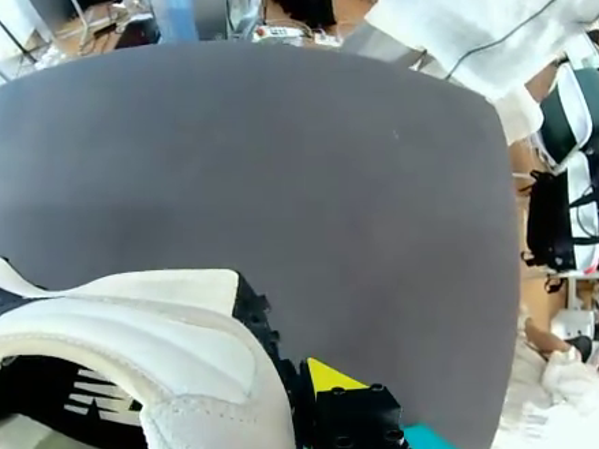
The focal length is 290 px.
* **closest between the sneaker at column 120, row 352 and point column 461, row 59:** The sneaker at column 120, row 352.
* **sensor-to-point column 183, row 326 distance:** 7.6 cm.
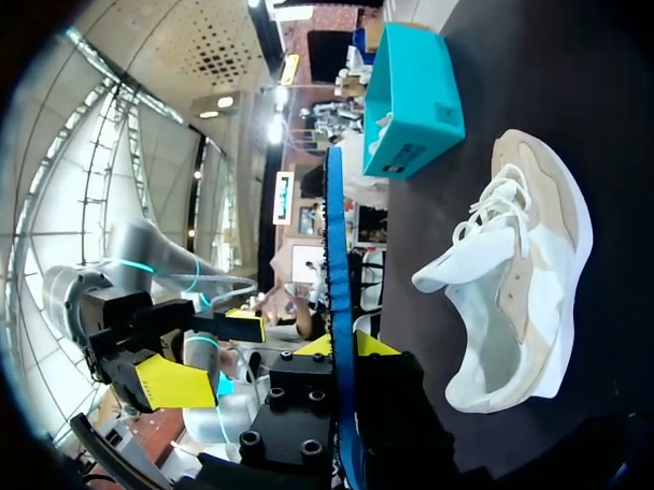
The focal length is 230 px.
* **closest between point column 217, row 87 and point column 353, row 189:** Point column 353, row 189.
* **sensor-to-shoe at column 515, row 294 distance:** 11.1 cm.
